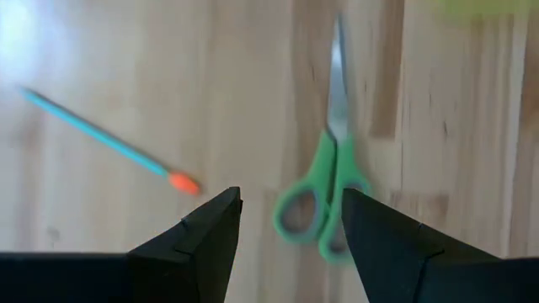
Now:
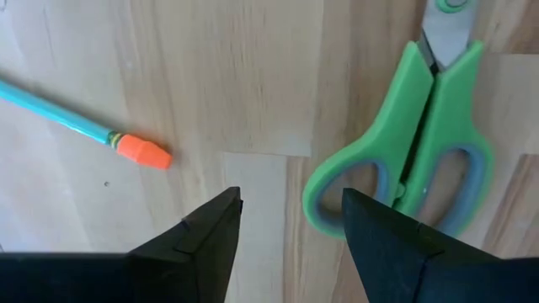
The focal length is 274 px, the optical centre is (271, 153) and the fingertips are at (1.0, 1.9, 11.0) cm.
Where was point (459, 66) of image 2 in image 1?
[345, 141]
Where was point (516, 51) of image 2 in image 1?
[373, 136]
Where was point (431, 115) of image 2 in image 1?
[337, 165]
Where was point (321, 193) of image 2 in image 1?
[284, 211]
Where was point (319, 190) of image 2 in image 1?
[283, 208]
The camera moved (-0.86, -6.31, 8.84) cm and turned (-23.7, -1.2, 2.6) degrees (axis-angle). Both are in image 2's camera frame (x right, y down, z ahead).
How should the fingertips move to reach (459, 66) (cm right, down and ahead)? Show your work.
Match in image 1: (345, 141)
Lens distortion: small
With the camera's turn undone = (345, 141) rotated by (23.7, 1.2, -2.6) degrees = (357, 14)
Disparity in x = 357 − 459 = -102 px
Pixels from centre = 357 − 271 = 86 px
Depth = (focal length × move right − pixels from centre × move ahead) ÷ disparity = (274 × (-0.86) − 86 × 8.84) ÷ (-102) = (-235.64 − 760.24) ÷ (-102) = -995.88 ÷ (-102) = 9.8 cm
Right of the camera = (x − centre x) × depth ÷ focal length = (459 − 271) × 9.8 ÷ 274 = 6.7 cm
Down from the camera = (y − centre y) × depth ÷ focal length = (66 − 153) × 9.8 ÷ 274 = -3.1 cm
Offset = (right, down, depth) − fingertips = (6.7, -3.1, 9.8) − (1.0, 1.9, 11.0) = (5.7, -5.0, -1.2) cm
Is that point where the fingertips would close? no
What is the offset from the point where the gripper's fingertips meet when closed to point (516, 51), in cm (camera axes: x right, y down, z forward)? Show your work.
Match in image 1: (373, 136)
Lens distortion: small
With the camera's turn undone = (373, 136) rotated by (23.7, 1.2, -2.6) degrees = (389, 5)
Disparity in x = 389 − 516 = -127 px
Pixels from centre = 389 − 271 = 118 px
Depth = (focal length × move right − pixels from centre × move ahead) ÷ disparity = (274 × (-0.86) − 118 × 8.84) ÷ (-127) = (-235.64 − 1043.12) ÷ (-127) = -1278.76 ÷ (-127) = 10.1 cm
Right of the camera ≈ 9.2 cm
Down from the camera ≈ -3.8 cm
Offset = (right, down, depth) − fingertips = (9.2, -3.8, 10.1) − (1.0, 1.9, 11.0) = (8.2, -5.7, -0.9) cm
Is that point where the fingertips would close? no
